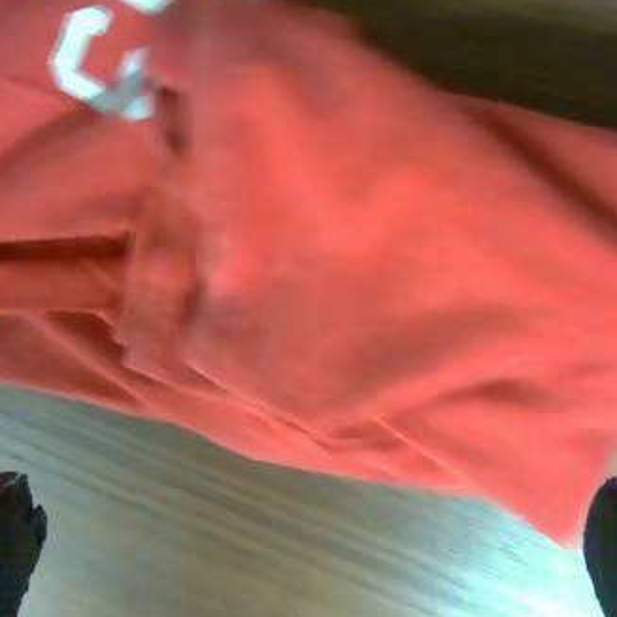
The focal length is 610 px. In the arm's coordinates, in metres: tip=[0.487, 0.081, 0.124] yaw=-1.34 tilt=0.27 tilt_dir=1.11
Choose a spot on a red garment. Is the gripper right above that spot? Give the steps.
Red garment: pixel (340, 265)
Going straight down, the gripper lands at: (375, 334)
Error right in the picture ~ -0.010 m
Error up in the picture ~ 0.019 m
Picture right, in the arm's axes = (cos(yaw), sin(yaw)) = (cos(-1.34), sin(-1.34)) = (0.229, -0.973)
Picture up, in the arm's axes = (-sin(yaw), cos(yaw)) = (0.973, 0.229)
Move = error right * picture right + error up * picture up = -0.010 * (0.229, -0.973) + 0.019 * (0.973, 0.229) = (0.016, 0.014) m
New position = tip + move = (0.487, 0.081) + (0.016, 0.014) = (0.503, 0.095) m
Distance to move = sqrt(0.016**2 + 0.014**2) = 0.021 m
Lined up (within 0.02 m)? 0.021 >= 0.02, so no
